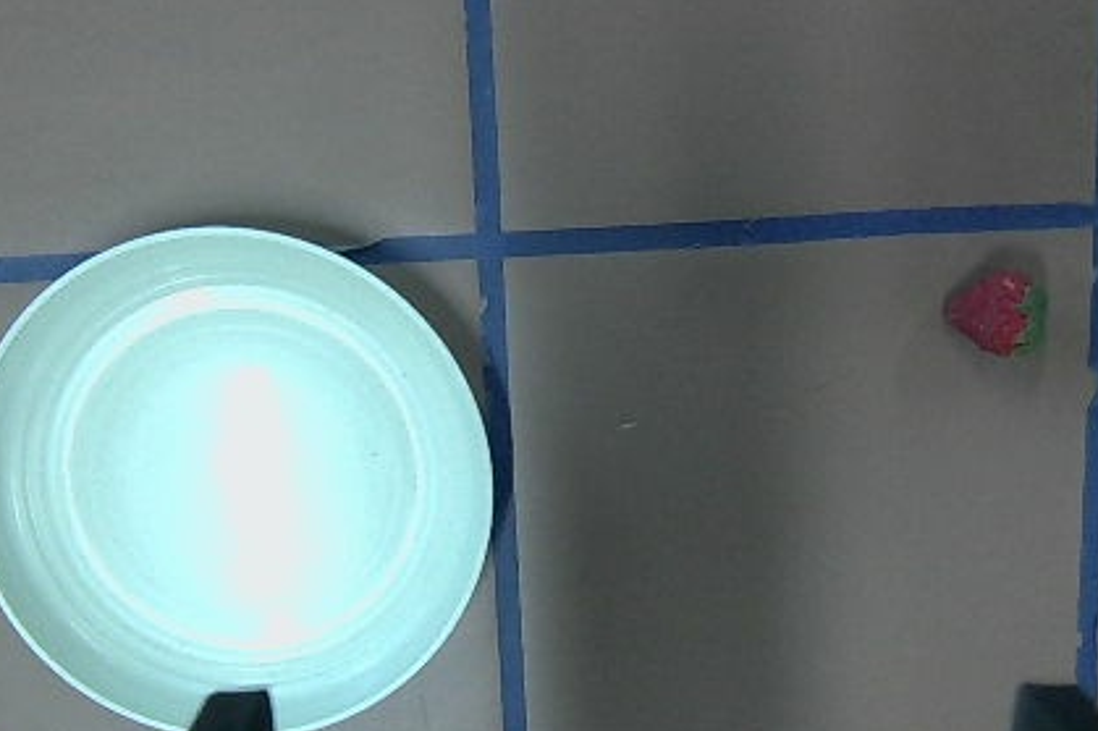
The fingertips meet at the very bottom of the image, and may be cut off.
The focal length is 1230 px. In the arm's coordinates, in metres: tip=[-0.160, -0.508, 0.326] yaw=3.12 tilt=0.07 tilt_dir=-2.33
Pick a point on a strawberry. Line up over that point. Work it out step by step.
Strawberry: pixel (994, 313)
Spot straight below the gripper: (565, 392)
Gap right in the image ≈ 0.158 m
Gap up in the image ≈ 0.030 m
Image right, in the arm's axes = (cos(yaw), sin(yaw)) = (cos(3.12), sin(3.12)) = (-1.000, 0.022)
Image up, in the arm's axes = (-sin(yaw), cos(yaw)) = (-0.022, -1.000)
Move = gap right * image right + gap up * image up = 0.158 * (-1.000, 0.022) + 0.030 * (-0.022, -1.000) = (-0.159, -0.027) m
New position = tip + move = (-0.160, -0.508) + (-0.159, -0.027) = (-0.319, -0.535) m
Distance to move = sqrt((-0.159)^2 + (-0.027)^2) = 0.161 m
Lined up to begin with (within 0.02 m)? 0.161 >= 0.02, so no
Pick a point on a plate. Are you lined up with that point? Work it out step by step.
Plate: pixel (226, 467)
Spot straight below the gripper: (565, 392)
Gap right in the image ≈ -0.132 m
Gap up in the image ≈ -0.026 m
Image right, in the arm's axes = (cos(yaw), sin(yaw)) = (cos(3.12), sin(3.12)) = (-1.000, 0.022)
Image up, in the arm's axes = (-sin(yaw), cos(yaw)) = (-0.022, -1.000)
Move = gap right * image right + gap up * image up = -0.132 * (-1.000, 0.022) + (-0.026) * (-0.022, -1.000) = (0.133, 0.023) m
New position = tip + move = (-0.160, -0.508) + (0.133, 0.023) = (-0.027, -0.485) m
Distance to move = sqrt(0.133^2 + 0.023^2) = 0.135 m
Lined up (within 0.02 m)? 0.135 >= 0.02, so no
